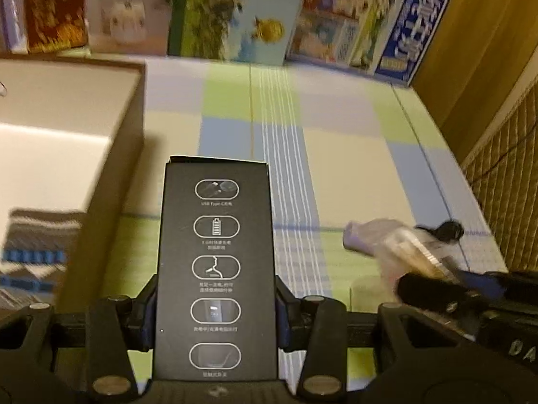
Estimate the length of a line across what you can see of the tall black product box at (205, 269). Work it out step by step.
True size ≈ 3.8 cm
Opposite edges: (158, 269), (274, 269)
Size in pixels = 274 - 158 = 116 px
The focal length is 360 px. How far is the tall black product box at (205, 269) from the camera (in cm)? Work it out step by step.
Distance from the camera = focal length * true size / size in pixels = 360 * 3.8 / 116 = 11.8 cm
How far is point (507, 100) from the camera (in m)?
0.769
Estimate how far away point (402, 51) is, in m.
0.582
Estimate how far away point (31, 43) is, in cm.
50.7
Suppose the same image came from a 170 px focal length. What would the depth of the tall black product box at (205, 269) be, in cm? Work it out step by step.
Distance from the camera = focal length * true size / size in pixels = 170 * 3.8 / 116 = 5.6 cm
